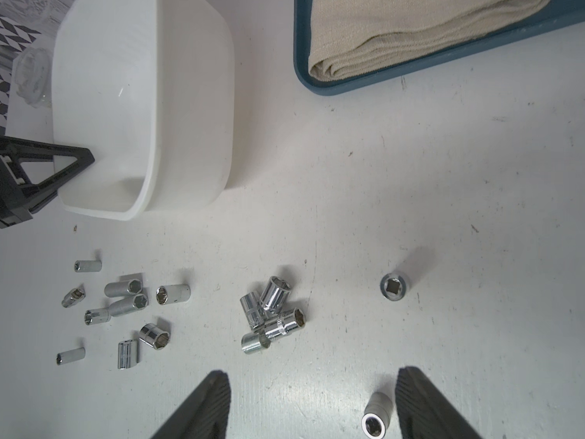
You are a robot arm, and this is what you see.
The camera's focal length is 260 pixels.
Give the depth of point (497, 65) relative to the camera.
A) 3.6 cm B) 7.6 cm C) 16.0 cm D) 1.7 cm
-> C)
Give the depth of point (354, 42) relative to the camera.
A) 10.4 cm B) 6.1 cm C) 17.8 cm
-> C)
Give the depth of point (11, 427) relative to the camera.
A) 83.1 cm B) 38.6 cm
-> B)
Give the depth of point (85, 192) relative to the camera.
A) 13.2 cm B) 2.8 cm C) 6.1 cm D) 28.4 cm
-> D)
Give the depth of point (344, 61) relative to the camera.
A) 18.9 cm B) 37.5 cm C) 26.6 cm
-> A)
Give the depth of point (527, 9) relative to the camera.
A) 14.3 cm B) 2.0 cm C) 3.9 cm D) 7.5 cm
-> A)
